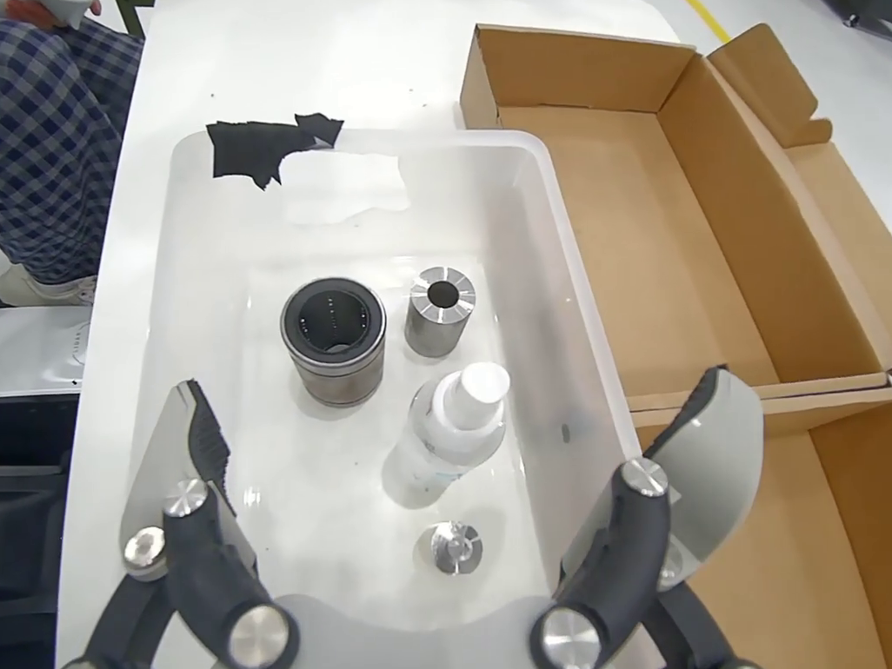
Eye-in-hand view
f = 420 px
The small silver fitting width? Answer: 1.0 inches
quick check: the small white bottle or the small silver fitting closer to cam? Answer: The small white bottle
